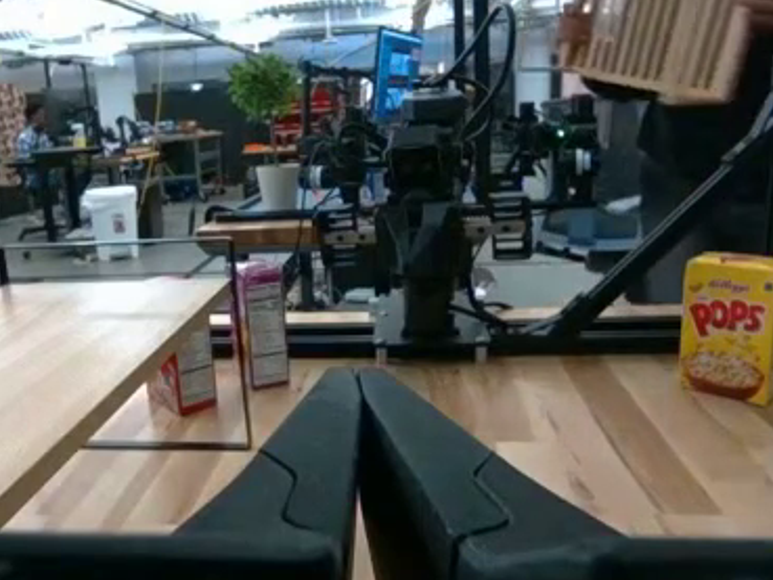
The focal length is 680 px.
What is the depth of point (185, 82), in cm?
525.1
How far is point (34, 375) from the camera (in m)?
0.349
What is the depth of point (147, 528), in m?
0.471
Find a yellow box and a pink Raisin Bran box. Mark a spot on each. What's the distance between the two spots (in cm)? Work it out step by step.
Yellow box: at (736, 287), depth ≈ 58.9 cm
Pink Raisin Bran box: at (260, 306), depth ≈ 66.6 cm
Difference in the image plane ≈ 42.1 cm
Depth difference = 66.6 - 58.9 = 7.7 cm
Total distance = sqrt(difference in the image plane^2 + depth difference^2) = sqrt(42.1^2 + 7.7^2) = 42.8 cm
